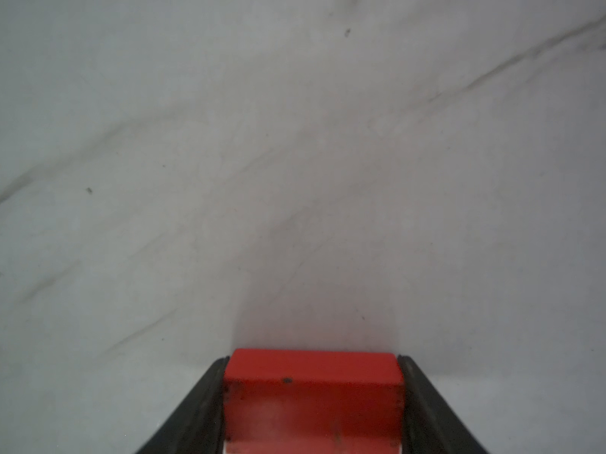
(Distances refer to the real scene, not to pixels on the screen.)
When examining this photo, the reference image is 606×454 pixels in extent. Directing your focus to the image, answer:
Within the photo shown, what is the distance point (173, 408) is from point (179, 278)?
0.05 meters

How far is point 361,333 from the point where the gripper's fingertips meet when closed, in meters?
0.02

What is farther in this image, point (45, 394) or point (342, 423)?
point (45, 394)

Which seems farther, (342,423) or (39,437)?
(39,437)

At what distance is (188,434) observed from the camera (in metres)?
0.07

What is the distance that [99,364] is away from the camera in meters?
0.10

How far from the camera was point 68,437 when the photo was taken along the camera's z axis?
0.350 feet

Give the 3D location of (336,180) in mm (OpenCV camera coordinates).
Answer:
(12, -16, 92)

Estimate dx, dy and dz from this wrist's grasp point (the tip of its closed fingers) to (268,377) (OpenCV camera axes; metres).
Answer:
(-0.016, -0.005, -0.011)

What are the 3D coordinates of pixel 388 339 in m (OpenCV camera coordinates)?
(0.033, 0.040, 0.096)

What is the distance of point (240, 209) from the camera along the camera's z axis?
0.310 feet

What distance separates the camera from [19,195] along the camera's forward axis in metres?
0.10

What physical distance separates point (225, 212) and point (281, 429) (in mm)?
72

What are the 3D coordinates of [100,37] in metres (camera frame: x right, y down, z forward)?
(-0.070, -0.062, 0.092)

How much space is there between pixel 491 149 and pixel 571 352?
78 mm

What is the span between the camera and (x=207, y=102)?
0.301 ft

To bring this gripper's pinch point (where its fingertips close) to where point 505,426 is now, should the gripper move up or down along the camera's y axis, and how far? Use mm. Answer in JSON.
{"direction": "down", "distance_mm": 22}

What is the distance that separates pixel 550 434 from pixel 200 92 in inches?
7.00

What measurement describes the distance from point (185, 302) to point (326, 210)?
6.3 cm

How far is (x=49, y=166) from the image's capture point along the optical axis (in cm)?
9.7

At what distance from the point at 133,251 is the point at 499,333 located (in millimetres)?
140

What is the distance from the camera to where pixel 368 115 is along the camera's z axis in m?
0.09

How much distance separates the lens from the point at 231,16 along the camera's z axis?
8.9cm

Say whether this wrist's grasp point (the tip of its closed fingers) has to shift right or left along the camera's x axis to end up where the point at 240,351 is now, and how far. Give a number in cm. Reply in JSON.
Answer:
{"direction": "left", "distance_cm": 2.8}
